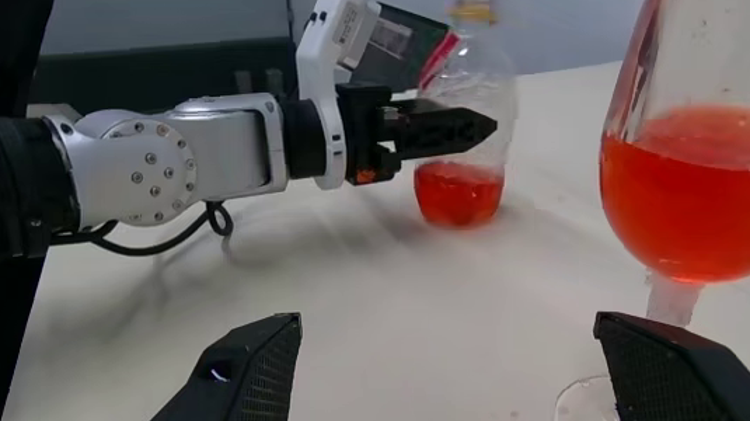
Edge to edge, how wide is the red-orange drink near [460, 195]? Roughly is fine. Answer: The width across the red-orange drink near [460, 195] works out to 62mm.
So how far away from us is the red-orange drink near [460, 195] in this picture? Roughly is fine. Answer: Along the camera's viewing axis, the red-orange drink near [460, 195] is 389mm out.
